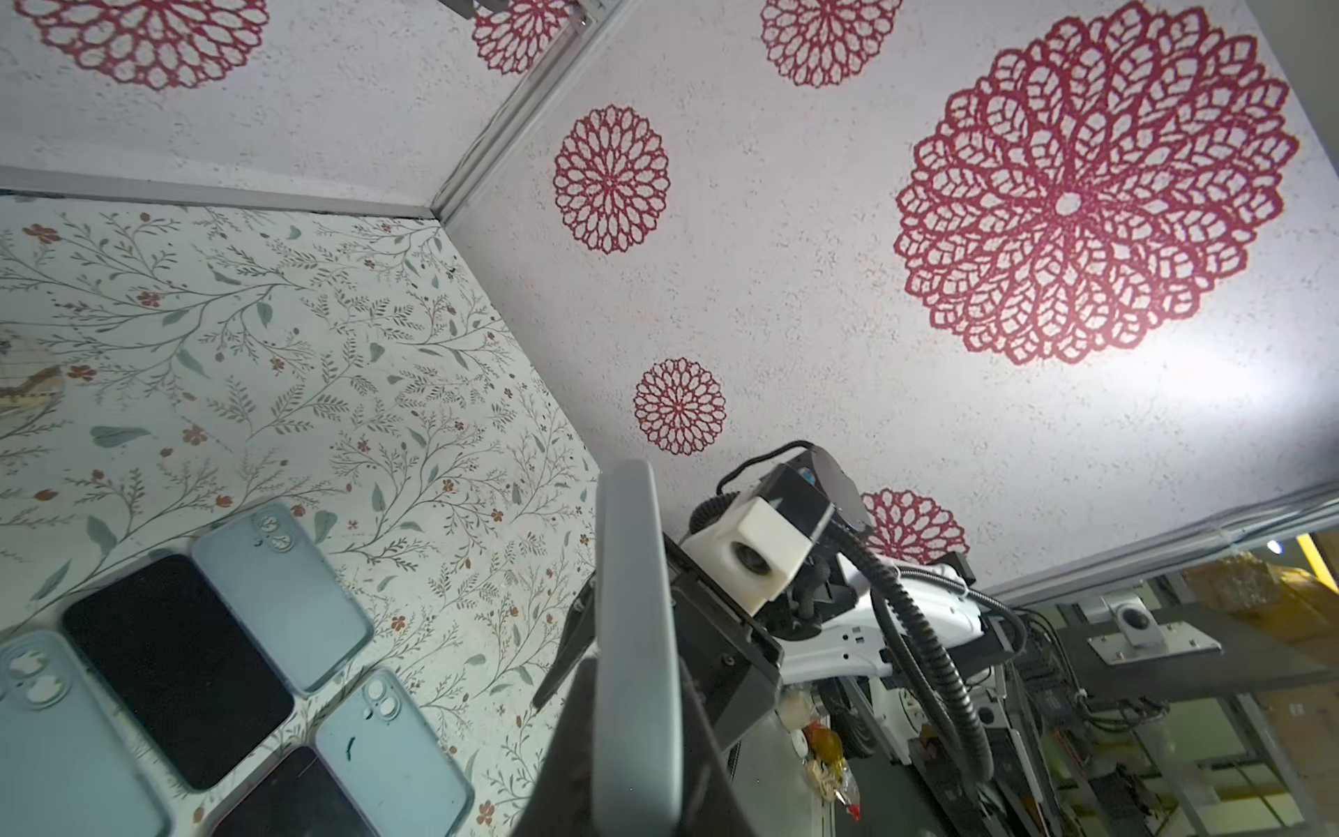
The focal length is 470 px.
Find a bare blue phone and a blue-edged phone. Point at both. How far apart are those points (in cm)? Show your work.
Bare blue phone: pixel (267, 570), depth: about 39.3 cm
Blue-edged phone: pixel (81, 774), depth: about 27.7 cm
Difference across the image: about 8.1 cm
Depth difference = 39.3 - 27.7 = 11.6 cm
Distance = sqrt(difference across the image^2 + depth difference^2) = sqrt(8.1^2 + 11.6^2) = 14.1 cm
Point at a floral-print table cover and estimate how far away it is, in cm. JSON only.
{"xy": [239, 358], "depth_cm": 45.8}
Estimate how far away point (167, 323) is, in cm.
42.3
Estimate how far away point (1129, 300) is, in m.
0.601
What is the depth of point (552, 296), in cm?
86.9
